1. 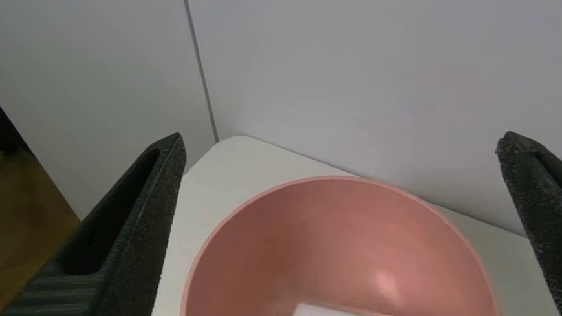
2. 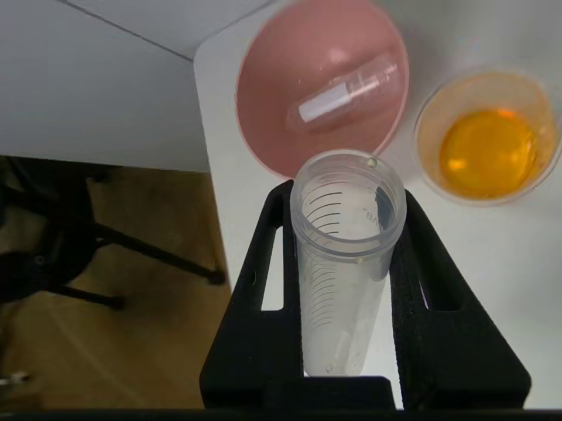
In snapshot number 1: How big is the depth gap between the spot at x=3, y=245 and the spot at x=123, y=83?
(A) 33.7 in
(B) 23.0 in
(A) 33.7 in
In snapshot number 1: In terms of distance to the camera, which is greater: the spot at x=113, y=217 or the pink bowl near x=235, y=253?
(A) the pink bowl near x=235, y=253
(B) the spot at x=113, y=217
(A) the pink bowl near x=235, y=253
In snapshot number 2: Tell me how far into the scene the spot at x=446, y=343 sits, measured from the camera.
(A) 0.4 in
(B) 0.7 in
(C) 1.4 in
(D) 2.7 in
(D) 2.7 in
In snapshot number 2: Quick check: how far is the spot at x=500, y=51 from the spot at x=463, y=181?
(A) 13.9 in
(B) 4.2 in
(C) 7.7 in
(B) 4.2 in
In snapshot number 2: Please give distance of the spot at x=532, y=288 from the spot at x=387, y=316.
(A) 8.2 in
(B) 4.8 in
(B) 4.8 in
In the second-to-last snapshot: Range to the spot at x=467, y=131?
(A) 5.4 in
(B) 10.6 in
(B) 10.6 in
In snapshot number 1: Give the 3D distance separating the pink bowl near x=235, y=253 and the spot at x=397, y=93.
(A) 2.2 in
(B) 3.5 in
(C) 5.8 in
(C) 5.8 in
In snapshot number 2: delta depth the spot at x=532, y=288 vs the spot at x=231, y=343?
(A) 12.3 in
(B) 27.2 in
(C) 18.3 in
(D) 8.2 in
(D) 8.2 in
